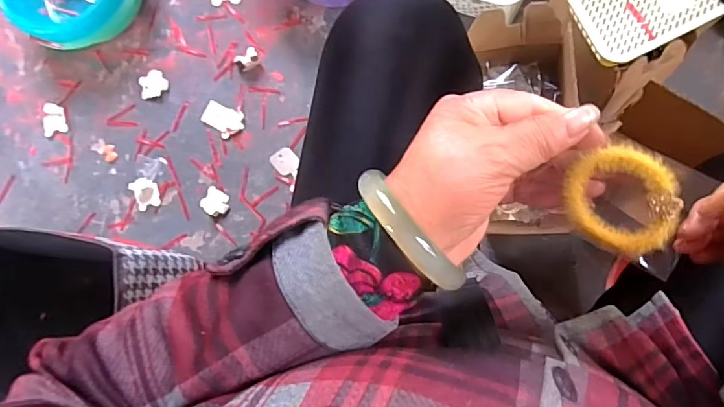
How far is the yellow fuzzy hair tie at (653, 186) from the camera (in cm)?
25.5
